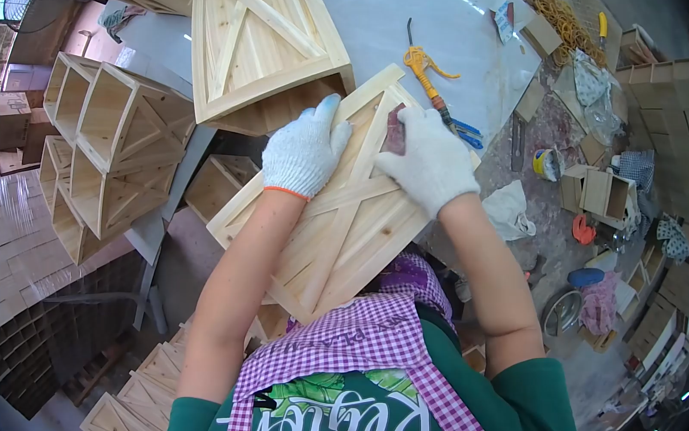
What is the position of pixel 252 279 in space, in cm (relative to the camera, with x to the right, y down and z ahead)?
(-11.4, 8.0, 30.6)

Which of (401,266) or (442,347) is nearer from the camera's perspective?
(442,347)

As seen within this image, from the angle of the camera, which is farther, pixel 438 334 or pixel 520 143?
pixel 520 143

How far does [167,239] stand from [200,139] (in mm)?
997

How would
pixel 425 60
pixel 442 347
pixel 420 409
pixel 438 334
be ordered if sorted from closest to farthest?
pixel 420 409 < pixel 442 347 < pixel 438 334 < pixel 425 60

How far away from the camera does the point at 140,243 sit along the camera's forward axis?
3.124ft

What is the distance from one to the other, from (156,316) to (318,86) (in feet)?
6.813

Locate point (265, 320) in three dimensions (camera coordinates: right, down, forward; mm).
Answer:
(-357, 480, 1097)

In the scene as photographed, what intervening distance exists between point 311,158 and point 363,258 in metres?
0.165

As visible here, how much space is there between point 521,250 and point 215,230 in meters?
0.722

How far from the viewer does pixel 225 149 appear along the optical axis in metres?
1.279

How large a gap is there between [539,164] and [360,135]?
48.6cm

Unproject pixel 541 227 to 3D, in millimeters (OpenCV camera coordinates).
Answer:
(542, 36, 579)

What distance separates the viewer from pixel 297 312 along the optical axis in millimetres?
393

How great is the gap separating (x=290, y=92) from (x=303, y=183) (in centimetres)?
31.1

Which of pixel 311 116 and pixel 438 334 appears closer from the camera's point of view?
pixel 438 334

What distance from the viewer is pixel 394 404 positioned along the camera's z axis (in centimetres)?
17.7

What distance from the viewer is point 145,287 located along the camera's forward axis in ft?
4.728

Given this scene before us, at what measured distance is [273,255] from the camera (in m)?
0.328

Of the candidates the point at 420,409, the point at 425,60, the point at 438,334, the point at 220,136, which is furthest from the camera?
the point at 220,136

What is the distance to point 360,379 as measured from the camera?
210 mm

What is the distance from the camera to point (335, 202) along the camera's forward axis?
37.2 centimetres

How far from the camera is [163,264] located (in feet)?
4.865
